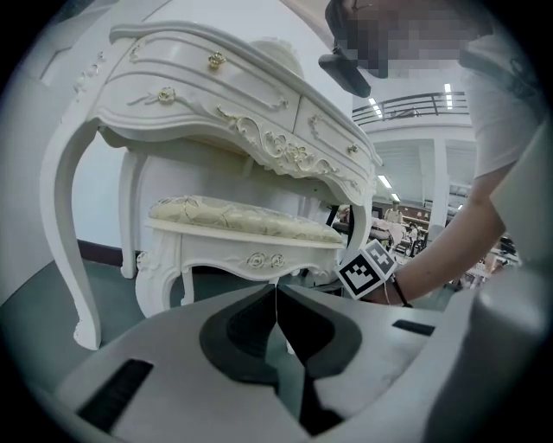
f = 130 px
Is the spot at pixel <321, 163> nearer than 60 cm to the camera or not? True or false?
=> true
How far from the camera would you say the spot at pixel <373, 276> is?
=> 16.6 cm
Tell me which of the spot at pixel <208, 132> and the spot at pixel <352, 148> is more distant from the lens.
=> the spot at pixel <352, 148>
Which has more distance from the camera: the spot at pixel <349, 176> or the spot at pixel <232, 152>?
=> the spot at pixel <232, 152>
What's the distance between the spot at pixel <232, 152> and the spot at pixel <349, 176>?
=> 45.6 cm
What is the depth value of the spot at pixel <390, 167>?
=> 350.1 cm
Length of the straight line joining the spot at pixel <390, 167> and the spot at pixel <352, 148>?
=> 520.5 cm
